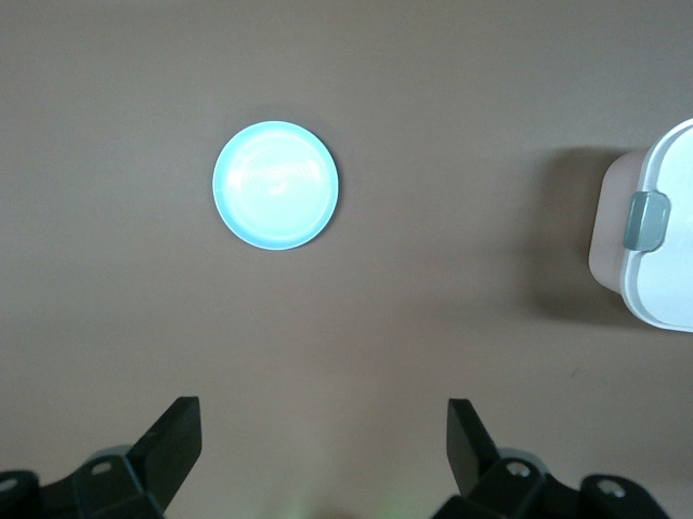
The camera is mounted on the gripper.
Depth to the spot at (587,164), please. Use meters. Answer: 0.597
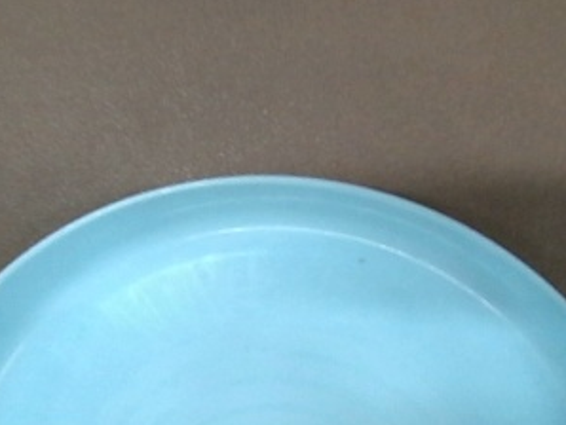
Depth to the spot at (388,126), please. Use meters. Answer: 0.174
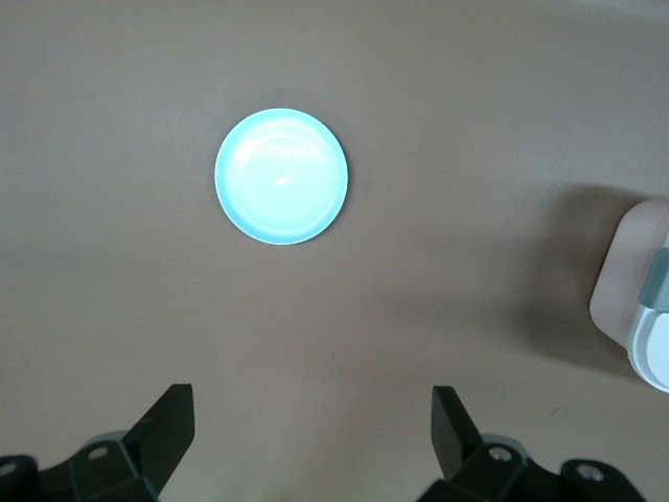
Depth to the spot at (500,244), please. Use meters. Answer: 0.574
